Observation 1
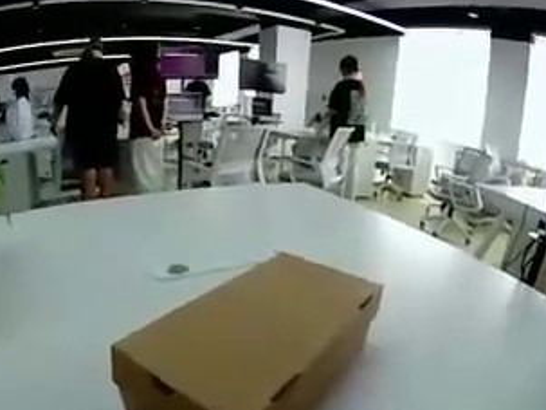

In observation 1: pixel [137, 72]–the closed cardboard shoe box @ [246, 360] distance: 3.03 m
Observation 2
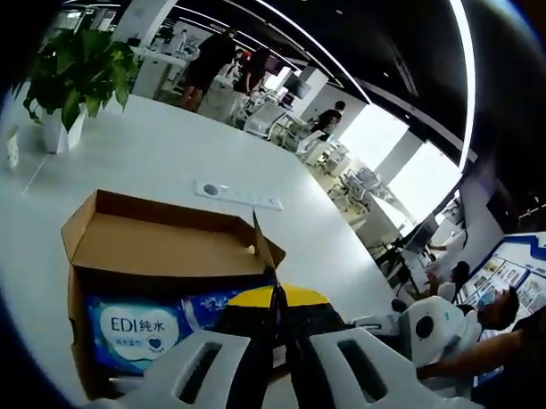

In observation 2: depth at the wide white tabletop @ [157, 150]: 0.47 m
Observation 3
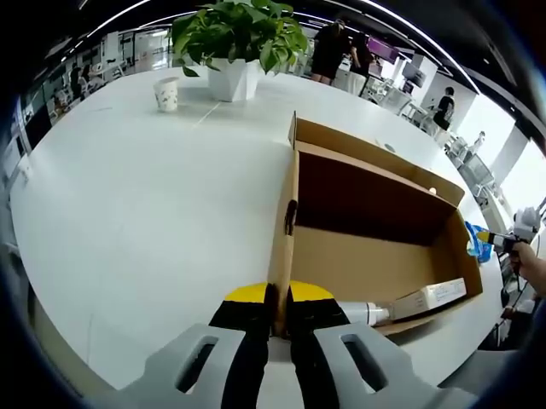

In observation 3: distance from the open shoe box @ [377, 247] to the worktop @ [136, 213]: 0.32 m
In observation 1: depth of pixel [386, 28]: 6.00 m
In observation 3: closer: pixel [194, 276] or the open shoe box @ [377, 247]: pixel [194, 276]
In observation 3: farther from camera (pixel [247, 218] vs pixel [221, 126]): pixel [221, 126]
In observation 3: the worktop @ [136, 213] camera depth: 0.18 m
